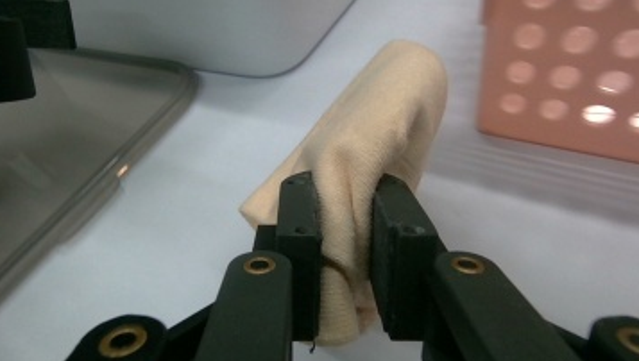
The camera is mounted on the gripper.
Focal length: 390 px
<question>What's the camera depth reading for point (x=253, y=2)? I need it in meters. Round it. Just the number.</question>
<answer>0.21</answer>
<question>Distance from camera: which is greater, the pink basket located at (x=591, y=58) or point (x=102, y=286)?</question>
<answer>point (x=102, y=286)</answer>
<question>Which of point (x=552, y=74) and point (x=183, y=172) is at the front, depth-wise?</question>
<answer>point (x=552, y=74)</answer>
